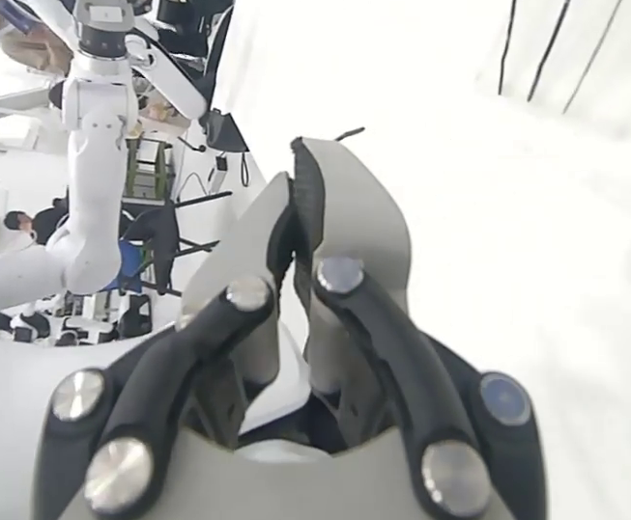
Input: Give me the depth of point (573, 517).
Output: 0.213 metres
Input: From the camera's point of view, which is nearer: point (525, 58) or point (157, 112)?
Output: Point (525, 58)
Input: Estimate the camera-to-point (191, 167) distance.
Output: 3.471 metres
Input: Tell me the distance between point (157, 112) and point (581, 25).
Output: 2.815 metres
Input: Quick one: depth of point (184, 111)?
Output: 1.932 metres
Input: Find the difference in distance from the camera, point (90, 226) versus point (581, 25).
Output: 0.504 metres
